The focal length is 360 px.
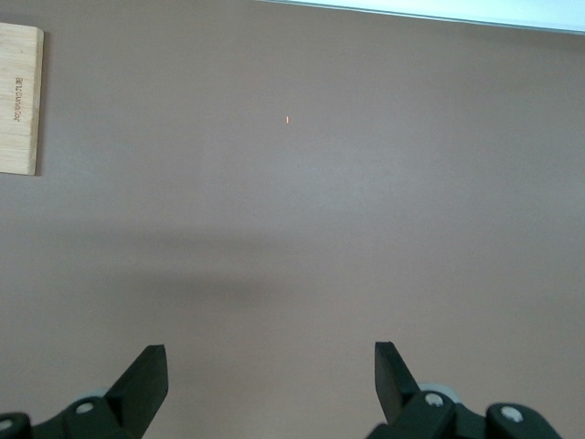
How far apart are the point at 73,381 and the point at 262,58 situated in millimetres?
638

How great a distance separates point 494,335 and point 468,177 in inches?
10.98

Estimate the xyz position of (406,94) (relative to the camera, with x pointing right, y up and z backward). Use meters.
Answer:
(0.188, 0.213, -0.594)

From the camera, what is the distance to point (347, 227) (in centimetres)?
60.2

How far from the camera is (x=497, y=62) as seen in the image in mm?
594

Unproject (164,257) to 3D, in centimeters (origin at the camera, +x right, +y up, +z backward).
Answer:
(-22.0, -6.2, -59.8)

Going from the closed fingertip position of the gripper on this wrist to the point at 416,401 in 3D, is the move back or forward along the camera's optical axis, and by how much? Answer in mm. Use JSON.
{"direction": "back", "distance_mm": 58}

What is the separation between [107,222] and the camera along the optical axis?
23.38 inches

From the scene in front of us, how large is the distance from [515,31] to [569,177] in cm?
26.6

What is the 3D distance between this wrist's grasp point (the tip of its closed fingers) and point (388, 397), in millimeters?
58

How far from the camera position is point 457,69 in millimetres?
594

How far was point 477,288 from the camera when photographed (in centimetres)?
61.0

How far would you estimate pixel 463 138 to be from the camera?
59.9 centimetres

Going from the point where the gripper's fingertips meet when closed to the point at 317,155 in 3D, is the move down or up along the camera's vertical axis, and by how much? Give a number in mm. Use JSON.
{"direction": "up", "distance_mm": 169}

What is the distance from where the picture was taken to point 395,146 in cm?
59.8

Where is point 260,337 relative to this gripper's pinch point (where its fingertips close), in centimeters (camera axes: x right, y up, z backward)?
(-4.7, -14.1, -44.2)

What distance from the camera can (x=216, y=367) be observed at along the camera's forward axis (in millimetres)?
607

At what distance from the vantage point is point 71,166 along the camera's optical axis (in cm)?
58.9

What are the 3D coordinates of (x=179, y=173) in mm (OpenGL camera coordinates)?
(-193, 80, -593)

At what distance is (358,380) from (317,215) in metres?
0.297

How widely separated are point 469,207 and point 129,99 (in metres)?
0.603

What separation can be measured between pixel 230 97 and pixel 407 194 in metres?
0.339
